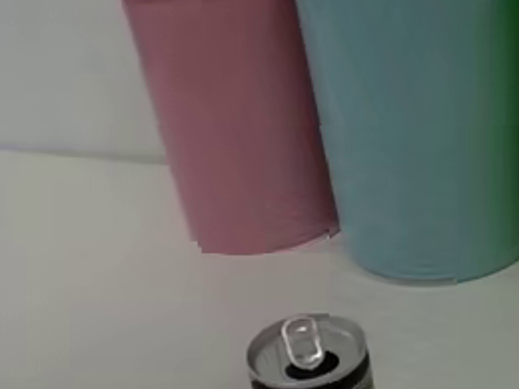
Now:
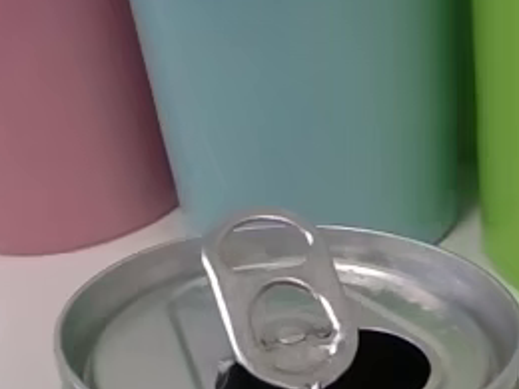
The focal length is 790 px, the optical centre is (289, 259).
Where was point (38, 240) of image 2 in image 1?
[242, 246]
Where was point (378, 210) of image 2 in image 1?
[471, 240]
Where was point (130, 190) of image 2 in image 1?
[306, 215]
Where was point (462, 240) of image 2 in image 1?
out of view
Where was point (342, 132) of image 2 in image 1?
[447, 188]
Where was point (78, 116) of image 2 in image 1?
[275, 165]
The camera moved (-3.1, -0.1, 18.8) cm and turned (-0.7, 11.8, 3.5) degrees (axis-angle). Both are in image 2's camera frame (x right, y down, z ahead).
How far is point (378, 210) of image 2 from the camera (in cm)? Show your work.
In image 1: (471, 240)
Lens distortion: small
Corrected for the turn = (471, 240) rotated by (0.7, -11.8, -3.5) degrees = (304, 225)
Parallax in x = 304 - 378 = -74 px
Pixels from centre = 304 - 289 = 15 px
Depth = (focal length * move right - pixels from centre * move ahead) / parallax = (790 * (-3.1) - 15 * 18.8) / (-74) = (-2449 - 282) / (-74) = -2731 / (-74) = 36.9 cm
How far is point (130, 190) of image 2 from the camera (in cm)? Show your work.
In image 1: (306, 215)
Lens distortion: small
Corrected for the turn = (306, 215) rotated by (0.7, -11.8, -3.5) degrees = (139, 209)
Parallax in y = 209 - 190 = 19 px
Pixels from centre = 209 - 259 = -50 px
Depth = (focal length * move down - pixels from centre * move ahead) / parallax = (790 * (-0.1) - (-50) * 18.8) / 19 = (-79 - (-940)) / 19 = 861 / 19 = 45.3 cm
